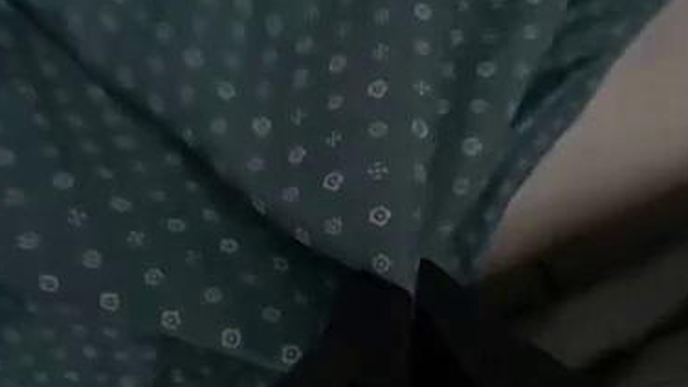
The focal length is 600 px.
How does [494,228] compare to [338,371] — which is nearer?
[338,371]

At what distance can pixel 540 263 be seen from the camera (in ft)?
0.66

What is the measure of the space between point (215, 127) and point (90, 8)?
4.3 cm

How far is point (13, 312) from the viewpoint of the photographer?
0.15 metres

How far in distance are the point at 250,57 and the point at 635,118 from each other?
14.5 cm

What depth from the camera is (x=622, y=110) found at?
21.4 centimetres

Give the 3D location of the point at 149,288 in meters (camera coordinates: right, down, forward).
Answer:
(-0.050, 0.025, 0.157)

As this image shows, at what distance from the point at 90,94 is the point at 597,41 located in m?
0.15

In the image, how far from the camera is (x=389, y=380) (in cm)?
6.3

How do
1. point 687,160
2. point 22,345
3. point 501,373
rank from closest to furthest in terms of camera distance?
point 501,373 → point 22,345 → point 687,160

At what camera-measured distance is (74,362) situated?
5.99 inches

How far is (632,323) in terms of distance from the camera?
170mm

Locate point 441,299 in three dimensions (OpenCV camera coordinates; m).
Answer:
(0.014, 0.015, 0.086)

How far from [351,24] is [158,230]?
0.07 m

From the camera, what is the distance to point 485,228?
0.611 ft

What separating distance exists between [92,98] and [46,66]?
0.01m

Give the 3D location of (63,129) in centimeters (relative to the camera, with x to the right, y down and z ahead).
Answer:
(-7.2, -1.6, 15.4)

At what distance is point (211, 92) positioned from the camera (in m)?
0.16

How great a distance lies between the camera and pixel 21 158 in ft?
0.50

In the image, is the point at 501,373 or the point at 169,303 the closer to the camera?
the point at 501,373

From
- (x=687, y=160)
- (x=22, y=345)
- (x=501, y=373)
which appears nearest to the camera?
(x=501, y=373)

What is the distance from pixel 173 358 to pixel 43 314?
0.112ft
